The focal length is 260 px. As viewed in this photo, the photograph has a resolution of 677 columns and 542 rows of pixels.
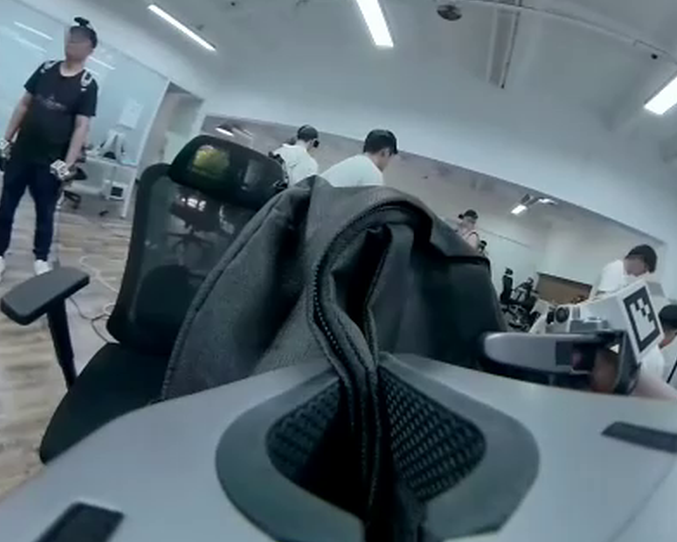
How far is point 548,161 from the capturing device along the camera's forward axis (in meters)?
2.479

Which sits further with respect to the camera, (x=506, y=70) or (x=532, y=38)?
(x=506, y=70)

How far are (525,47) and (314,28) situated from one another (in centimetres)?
305.7

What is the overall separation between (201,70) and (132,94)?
155.1 centimetres

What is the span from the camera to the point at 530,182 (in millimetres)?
2601

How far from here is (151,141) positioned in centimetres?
414.8

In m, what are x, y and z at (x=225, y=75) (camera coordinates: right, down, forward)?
(-2.373, -3.850, 4.217)

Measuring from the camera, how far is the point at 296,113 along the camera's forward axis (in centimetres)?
373.9

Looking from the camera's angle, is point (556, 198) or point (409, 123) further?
point (409, 123)

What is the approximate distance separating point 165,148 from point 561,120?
6812 mm

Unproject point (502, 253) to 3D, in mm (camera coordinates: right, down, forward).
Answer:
(3572, -291, 5095)

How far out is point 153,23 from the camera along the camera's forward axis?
2824mm

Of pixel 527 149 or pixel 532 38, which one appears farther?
pixel 527 149

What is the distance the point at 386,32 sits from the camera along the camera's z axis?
5.899 ft

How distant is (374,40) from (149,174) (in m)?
2.532

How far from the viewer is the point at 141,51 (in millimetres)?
2984

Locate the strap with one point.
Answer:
[361,376]

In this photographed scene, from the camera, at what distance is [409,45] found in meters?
2.681
